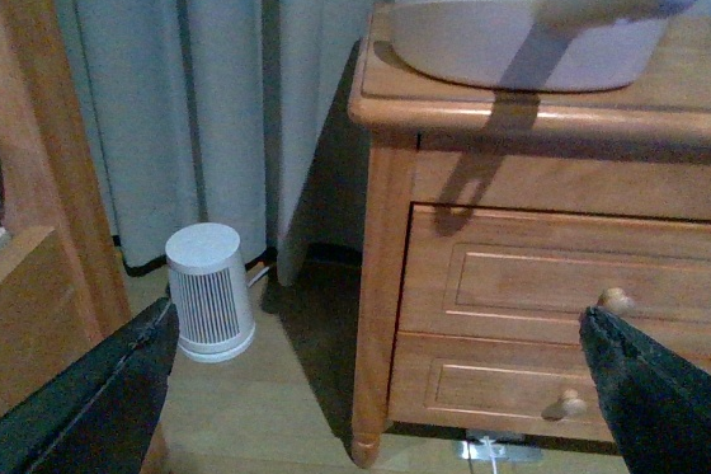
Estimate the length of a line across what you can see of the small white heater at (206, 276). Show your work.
True size: about 22.2 cm
Edges: (198, 224), (221, 360)
Apparent size = sqrt((221 - 198)^2 + (360 - 224)^2) = 138 px
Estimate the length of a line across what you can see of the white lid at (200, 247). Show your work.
True size: about 11.0 cm
Edges: (165, 247), (238, 247)
Apparent size = 238 - 165 = 73 px
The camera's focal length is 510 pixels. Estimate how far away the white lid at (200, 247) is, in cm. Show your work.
Distance from the camera = focal length * true size / apparent size = 510 * 11.0 / 73 = 76.8 cm
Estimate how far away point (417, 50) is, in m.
0.406
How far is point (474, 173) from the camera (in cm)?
39.6
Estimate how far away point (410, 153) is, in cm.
39.0
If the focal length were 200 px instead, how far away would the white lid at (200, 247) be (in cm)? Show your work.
Distance from the camera = focal length * true size / apparent size = 200 * 11.0 / 73 = 30.1 cm
